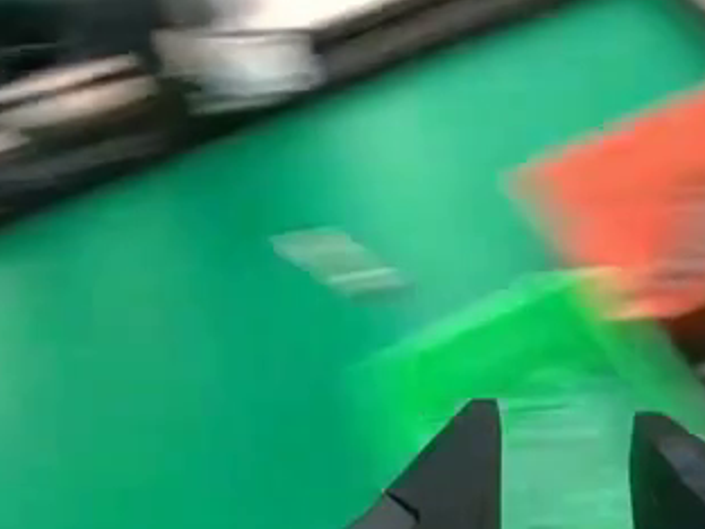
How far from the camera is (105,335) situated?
0.474 m

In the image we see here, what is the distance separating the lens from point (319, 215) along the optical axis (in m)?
0.485

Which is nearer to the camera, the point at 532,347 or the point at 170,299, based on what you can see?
the point at 532,347

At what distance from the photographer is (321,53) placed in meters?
0.575

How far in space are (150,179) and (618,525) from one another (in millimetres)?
397

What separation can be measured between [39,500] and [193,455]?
0.083m

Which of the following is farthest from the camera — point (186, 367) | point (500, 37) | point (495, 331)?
point (500, 37)

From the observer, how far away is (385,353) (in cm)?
40.2

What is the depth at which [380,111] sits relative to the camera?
532 millimetres

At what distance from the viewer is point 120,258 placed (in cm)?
51.4

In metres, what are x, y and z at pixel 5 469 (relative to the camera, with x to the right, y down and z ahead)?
(-0.184, 0.112, 0.433)

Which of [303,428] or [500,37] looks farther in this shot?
[500,37]

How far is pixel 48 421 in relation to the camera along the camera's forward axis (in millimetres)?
445

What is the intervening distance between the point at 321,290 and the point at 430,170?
0.108 m

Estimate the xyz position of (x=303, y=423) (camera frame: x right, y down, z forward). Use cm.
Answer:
(-2.4, 8.4, 39.1)

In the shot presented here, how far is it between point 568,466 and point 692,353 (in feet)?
0.272

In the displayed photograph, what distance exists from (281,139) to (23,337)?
0.682ft

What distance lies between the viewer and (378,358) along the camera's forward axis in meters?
0.402

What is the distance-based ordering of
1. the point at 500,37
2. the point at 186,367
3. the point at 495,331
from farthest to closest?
the point at 500,37 → the point at 186,367 → the point at 495,331

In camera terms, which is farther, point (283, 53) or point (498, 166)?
point (283, 53)

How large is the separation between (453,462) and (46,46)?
0.301 m

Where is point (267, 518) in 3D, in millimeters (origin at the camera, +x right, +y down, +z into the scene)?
(-41, 126, 369)

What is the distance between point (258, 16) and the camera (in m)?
0.615
